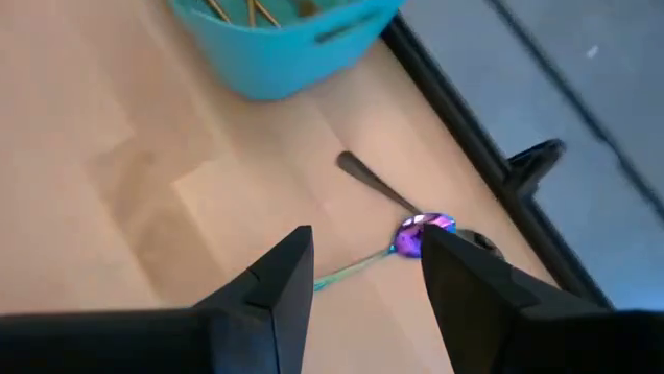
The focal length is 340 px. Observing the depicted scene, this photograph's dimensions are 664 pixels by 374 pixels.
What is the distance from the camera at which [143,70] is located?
0.946 feet

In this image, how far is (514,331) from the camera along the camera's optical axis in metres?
0.059

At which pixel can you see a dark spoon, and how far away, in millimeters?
(378, 185), 309 millimeters

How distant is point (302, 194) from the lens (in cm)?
29.3

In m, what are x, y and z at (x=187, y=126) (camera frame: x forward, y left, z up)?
(0.285, 0.122, 0.051)

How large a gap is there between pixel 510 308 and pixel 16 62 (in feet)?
1.222

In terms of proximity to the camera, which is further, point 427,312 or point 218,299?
point 427,312

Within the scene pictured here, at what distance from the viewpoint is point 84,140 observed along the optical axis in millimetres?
265

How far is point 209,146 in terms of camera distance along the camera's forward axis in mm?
285

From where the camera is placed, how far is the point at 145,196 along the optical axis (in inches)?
10.45

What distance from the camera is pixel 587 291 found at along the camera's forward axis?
316 mm

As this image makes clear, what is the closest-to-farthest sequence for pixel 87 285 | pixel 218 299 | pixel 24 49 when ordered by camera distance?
pixel 218 299, pixel 87 285, pixel 24 49

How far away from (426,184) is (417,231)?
0.048 meters

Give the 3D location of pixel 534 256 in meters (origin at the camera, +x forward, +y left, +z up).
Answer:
(0.326, -0.194, -0.067)

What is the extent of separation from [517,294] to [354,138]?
260mm

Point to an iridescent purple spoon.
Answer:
(416, 234)

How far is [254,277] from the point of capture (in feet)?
0.231

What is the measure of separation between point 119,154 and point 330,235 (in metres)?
0.183

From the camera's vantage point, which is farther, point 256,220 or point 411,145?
point 411,145
